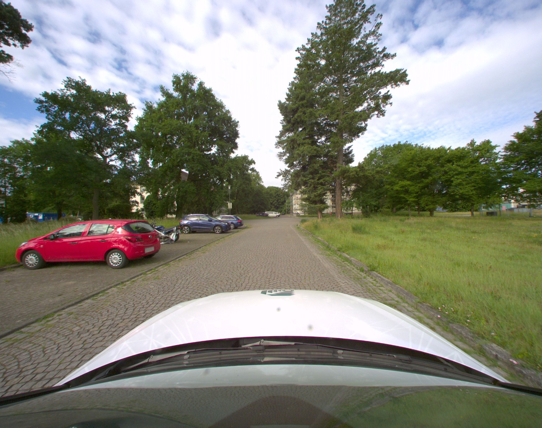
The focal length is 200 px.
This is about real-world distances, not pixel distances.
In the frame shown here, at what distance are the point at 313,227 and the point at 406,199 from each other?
22.8 metres

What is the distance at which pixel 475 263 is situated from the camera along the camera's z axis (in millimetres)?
5047

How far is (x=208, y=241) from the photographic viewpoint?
12.2 metres

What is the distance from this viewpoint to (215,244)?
34.8 ft

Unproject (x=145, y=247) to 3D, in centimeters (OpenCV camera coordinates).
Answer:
(-424, 114, 666)

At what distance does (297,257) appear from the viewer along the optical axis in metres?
6.80

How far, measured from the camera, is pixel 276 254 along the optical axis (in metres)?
7.37

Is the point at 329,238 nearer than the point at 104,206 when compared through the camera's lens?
Yes

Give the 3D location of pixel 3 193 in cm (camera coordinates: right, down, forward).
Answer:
(-4499, -316, 3367)

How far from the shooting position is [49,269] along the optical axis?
6.17m

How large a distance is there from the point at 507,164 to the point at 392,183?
16.9 meters

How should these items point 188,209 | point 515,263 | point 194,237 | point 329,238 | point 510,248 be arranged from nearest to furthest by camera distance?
point 515,263, point 510,248, point 329,238, point 194,237, point 188,209

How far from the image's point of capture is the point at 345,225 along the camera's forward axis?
53.6 feet

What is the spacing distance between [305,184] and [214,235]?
16591mm

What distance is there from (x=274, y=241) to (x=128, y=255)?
6.46 meters

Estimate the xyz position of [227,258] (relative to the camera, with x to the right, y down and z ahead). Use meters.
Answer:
(-1.62, 1.54, 6.96)

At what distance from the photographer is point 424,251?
651 cm

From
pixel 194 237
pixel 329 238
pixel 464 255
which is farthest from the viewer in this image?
pixel 194 237

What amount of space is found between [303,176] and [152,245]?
2471cm

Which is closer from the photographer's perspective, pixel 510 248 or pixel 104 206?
pixel 510 248

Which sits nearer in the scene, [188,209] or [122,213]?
[122,213]

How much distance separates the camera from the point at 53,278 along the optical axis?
5365 mm

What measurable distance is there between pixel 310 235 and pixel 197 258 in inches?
347
